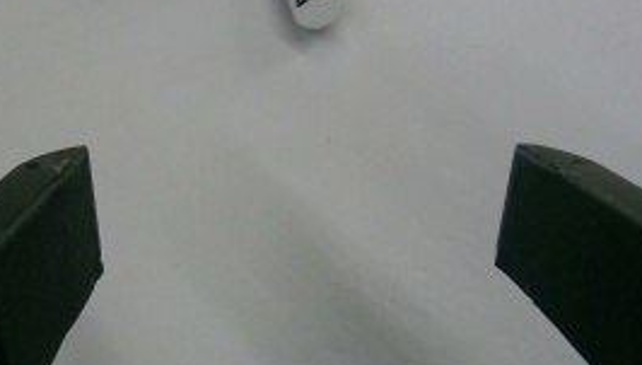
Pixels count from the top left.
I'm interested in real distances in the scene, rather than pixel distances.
Between the spot at pixel (452, 317) and the spot at pixel (51, 76), the distance is 6.7 in.
The actual distance between the spot at pixel (141, 27) and the spot at pixel (314, 354) is close to 5.8 in.
Of the spot at pixel (51, 76) and the spot at pixel (314, 354), the shallower in depth is the spot at pixel (314, 354).
The z-distance from the camera to the spot at pixel (63, 119) is 7.3 in.
Comparing the spot at pixel (141, 27) with the spot at pixel (452, 317), the nearer to the camera is the spot at pixel (452, 317).
The 3D distance between the spot at pixel (640, 39) and the spot at pixel (191, 90) comes to 6.5 in.
The spot at pixel (191, 90) is at a depth of 7.6 in.
